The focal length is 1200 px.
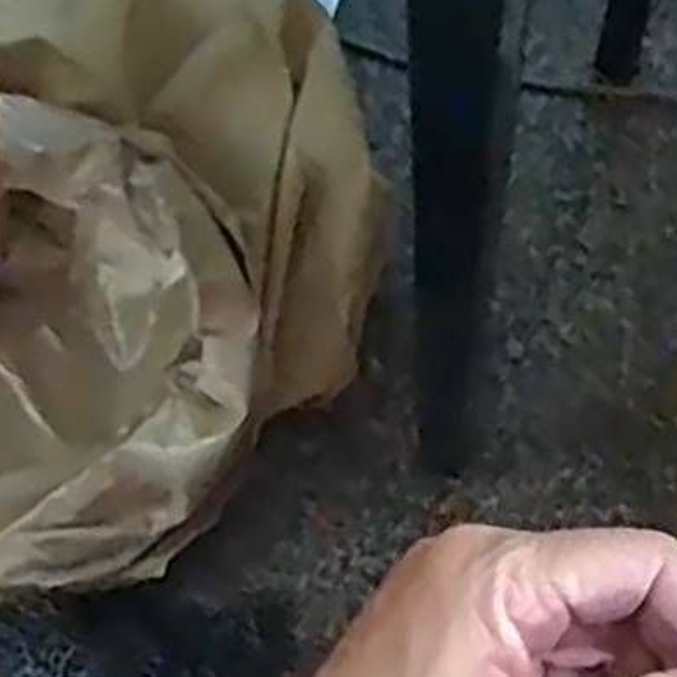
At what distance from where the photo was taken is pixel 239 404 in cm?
77.5

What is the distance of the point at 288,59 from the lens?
2.770 ft

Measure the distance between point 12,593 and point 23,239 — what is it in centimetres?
29.4

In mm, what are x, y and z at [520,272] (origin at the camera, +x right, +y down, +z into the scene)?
(138, -48, 913)

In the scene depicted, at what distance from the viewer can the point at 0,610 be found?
2.660 feet

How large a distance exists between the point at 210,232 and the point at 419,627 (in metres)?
0.54

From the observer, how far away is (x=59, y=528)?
794mm

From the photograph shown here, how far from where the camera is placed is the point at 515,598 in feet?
0.81

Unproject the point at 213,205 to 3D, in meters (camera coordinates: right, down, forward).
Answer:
(-0.080, -0.084, 0.800)

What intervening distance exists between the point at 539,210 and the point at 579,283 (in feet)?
0.21

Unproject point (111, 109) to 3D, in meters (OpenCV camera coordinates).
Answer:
(-0.152, -0.152, 0.845)

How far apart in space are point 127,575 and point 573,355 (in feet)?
1.19

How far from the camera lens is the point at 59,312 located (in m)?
0.92

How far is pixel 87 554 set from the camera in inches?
31.72

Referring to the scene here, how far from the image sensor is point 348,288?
32.76 inches

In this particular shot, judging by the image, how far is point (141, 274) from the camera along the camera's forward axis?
90.1 cm
